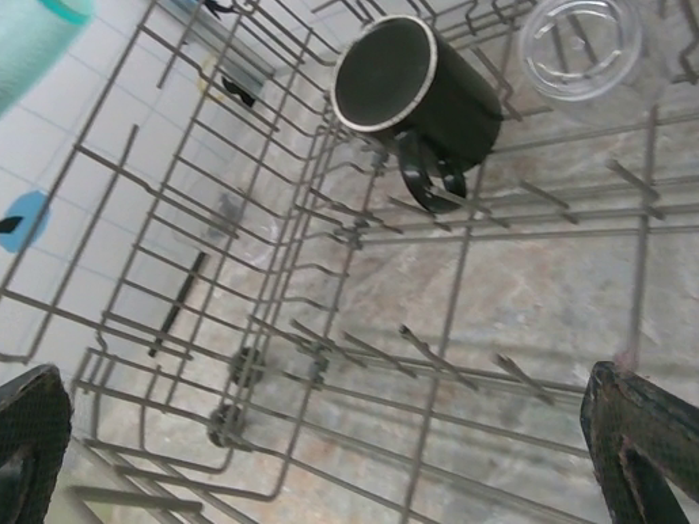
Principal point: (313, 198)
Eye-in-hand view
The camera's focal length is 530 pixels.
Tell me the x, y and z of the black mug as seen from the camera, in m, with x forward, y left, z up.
(0.319, -0.056, 0.065)
